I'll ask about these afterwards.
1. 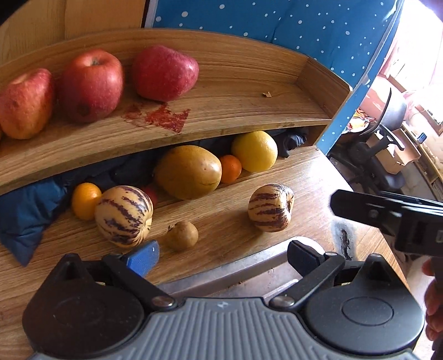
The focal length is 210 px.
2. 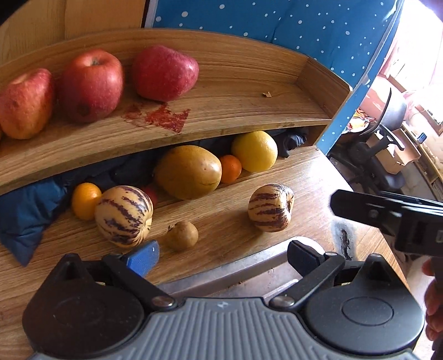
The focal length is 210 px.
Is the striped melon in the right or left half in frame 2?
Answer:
Left
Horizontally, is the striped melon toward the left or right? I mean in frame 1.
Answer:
Left
